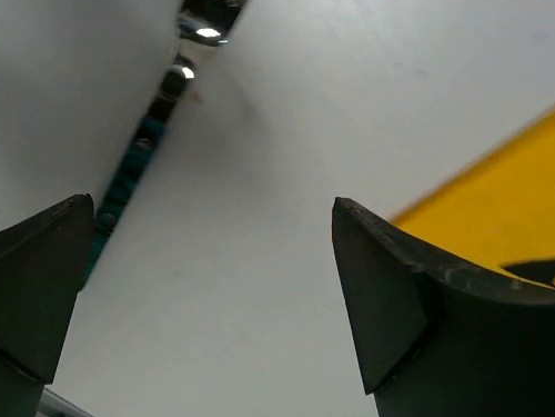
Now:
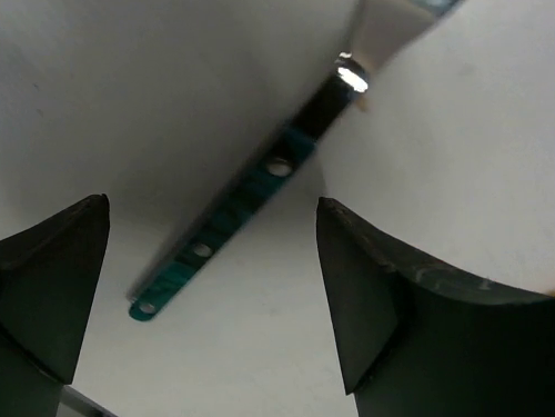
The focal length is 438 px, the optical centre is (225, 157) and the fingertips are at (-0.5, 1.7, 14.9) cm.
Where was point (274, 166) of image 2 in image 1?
[141, 144]
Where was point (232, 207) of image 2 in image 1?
[120, 180]
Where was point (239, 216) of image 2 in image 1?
[127, 186]
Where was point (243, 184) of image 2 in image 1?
[124, 161]
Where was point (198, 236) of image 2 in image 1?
[102, 207]
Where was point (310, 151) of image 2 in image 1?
[163, 131]
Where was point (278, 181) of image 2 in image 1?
[146, 155]
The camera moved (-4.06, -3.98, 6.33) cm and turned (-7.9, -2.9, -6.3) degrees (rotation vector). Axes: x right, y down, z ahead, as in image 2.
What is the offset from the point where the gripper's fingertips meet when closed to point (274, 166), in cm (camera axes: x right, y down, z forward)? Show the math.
In image 1: (141, 144)
Lens distortion: small
Without the rotation = (141, 144) rotated by (7.9, 2.9, 6.3) degrees = (168, 75)
Parallax in x = 168 - 274 = -106 px
Pixels from centre = 168 - 225 = -57 px
Depth = (focal length · move right - pixels from centre · move ahead) / parallax = (438 · (-4.06) - (-57) · 6.33) / (-106) = (-1778.28 - (-360.81)) / (-106) = -1417.47 / (-106) = 13.4 cm
Right of the camera = (x - centre x) · depth / focal length = (274 - 225) · 13.4 / 438 = 1.5 cm
Down from the camera = (y - centre y) · depth / focal length = (166 - 157) · 13.4 / 438 = 0.3 cm
From the fingertips = (right, down, depth) - fingertips = (1.5, 0.3, 13.4) - (-0.5, 1.7, 14.9) = (2.0, -1.4, -1.5) cm
If I closed now, would that point be between the fingertips? no
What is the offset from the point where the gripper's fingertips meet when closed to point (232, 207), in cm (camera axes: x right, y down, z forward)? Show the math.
In image 1: (120, 180)
Lens distortion: small
Without the rotation = (120, 180) rotated by (7.9, 2.9, 6.3) degrees = (144, 109)
Parallax in y = 109 - 207 = -98 px
Pixels from centre = 109 - 157 = -48 px
Depth = (focal length · move down - pixels from centre · move ahead) / parallax = (438 · (-3.98) - (-48) · 6.33) / (-98) = (-1743.24 - (-303.84)) / (-98) = -1439.4 / (-98) = 14.7 cm
Right of the camera = (x - centre x) · depth / focal length = (232 - 225) · 14.7 / 438 = 0.2 cm
Down from the camera = (y - centre y) · depth / focal length = (207 - 157) · 14.7 / 438 = 1.7 cm
From the fingertips = (right, down, depth) - fingertips = (0.2, 1.7, 14.7) - (-0.5, 1.7, 14.9) = (0.7, 0.0, -0.2) cm
If I closed now, would that point be between the fingertips? yes
